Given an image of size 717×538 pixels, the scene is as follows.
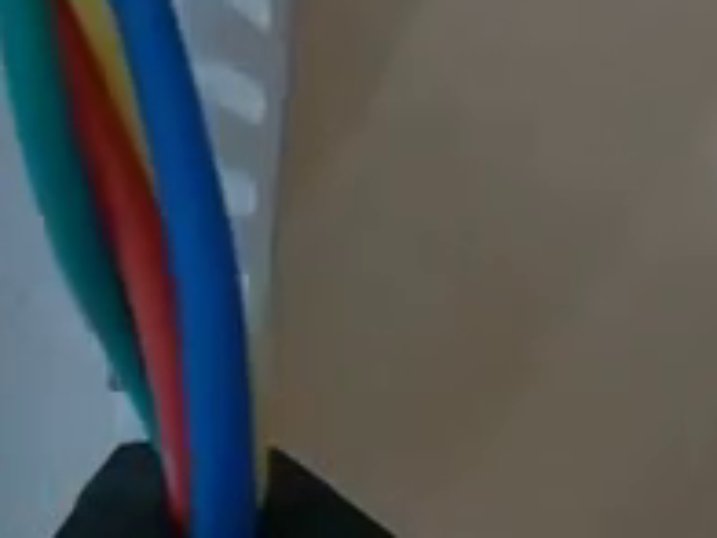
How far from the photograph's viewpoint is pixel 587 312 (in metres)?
0.184

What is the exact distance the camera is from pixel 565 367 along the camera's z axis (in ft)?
0.605

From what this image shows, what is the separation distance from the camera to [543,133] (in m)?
0.187

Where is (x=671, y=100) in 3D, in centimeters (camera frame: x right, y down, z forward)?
(4.3, -2.4, 18.3)

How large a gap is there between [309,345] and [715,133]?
0.067m

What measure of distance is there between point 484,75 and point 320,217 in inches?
1.31

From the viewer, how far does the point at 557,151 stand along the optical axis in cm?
18.6

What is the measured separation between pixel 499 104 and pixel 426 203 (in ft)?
0.060

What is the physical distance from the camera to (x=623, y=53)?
18.5 cm

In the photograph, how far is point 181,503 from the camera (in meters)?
0.086

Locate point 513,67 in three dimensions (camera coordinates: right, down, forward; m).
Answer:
(0.022, -0.030, 0.188)

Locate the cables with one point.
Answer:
(96,118)

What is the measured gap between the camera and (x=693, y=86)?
0.599 ft

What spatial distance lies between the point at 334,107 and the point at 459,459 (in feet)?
0.192

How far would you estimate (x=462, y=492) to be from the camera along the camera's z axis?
0.187 m
